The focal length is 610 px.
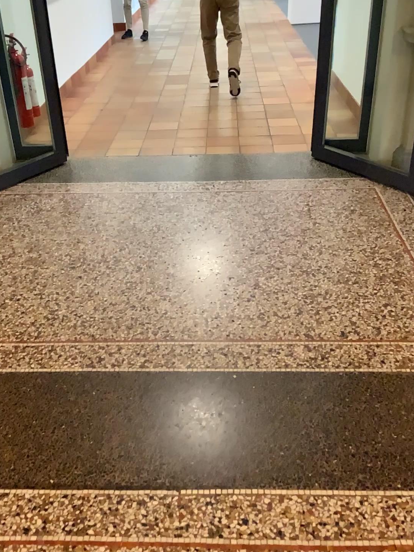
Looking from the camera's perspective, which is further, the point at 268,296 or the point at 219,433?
the point at 268,296

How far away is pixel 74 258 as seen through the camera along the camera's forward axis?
10.2 ft

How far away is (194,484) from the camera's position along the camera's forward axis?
71.0 inches

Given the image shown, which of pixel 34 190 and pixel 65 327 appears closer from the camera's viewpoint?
pixel 65 327

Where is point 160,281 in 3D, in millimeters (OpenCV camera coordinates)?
(-224, 28, 2880)

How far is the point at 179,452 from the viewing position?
1.92 meters

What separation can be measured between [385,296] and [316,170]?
5.38 ft

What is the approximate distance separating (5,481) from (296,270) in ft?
5.49

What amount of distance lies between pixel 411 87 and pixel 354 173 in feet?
2.04

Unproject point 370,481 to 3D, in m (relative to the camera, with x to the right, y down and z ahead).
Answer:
(0.48, 0.61, 1.81)

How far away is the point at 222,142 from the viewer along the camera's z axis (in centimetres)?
469

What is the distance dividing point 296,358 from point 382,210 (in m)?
1.55

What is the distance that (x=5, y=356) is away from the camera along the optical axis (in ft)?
7.84

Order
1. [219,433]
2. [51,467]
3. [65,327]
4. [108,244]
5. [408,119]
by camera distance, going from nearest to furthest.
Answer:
1. [51,467]
2. [219,433]
3. [65,327]
4. [108,244]
5. [408,119]

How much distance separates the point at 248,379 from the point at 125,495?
2.24ft

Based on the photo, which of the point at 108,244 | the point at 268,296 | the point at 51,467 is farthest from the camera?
the point at 108,244

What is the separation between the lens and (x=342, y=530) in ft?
5.47

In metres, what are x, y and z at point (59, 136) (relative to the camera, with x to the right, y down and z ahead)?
(-1.02, -0.97, 4.19)

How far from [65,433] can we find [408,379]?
1227 millimetres

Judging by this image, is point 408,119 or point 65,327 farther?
point 408,119

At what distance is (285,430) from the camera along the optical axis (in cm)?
200

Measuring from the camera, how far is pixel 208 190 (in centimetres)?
389

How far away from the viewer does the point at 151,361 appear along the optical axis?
7.69 feet
